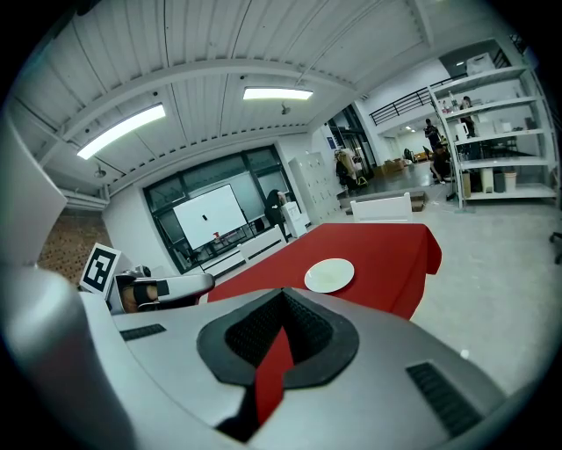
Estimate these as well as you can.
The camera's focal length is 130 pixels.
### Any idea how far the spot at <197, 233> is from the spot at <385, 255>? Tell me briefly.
2.67 m

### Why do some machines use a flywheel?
A flywheel stores rotational energy, which helps keep a machine's speed steady.

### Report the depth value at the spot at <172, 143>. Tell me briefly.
Looks like 1.92 m.

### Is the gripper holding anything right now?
No, the gripper doesn't appear to be holding anything.

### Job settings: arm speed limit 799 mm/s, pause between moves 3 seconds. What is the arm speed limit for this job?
799 mm/s

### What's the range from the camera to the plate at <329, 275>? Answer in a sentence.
It's roughly 0.38 m from the lens.

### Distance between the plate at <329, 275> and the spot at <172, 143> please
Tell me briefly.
Straight line: 3.36 m.

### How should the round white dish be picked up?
Grip it gently by the rim and keep it level, since it could break if dropped.

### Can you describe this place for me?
It's a large indoor workspace with a pale ribbed ceiling, bright strip lights and a light floor. A surface with a red cover stands in front of the gripper, with white chairs beside it. Further back there are a white board or screen, open white shelves and a few people.

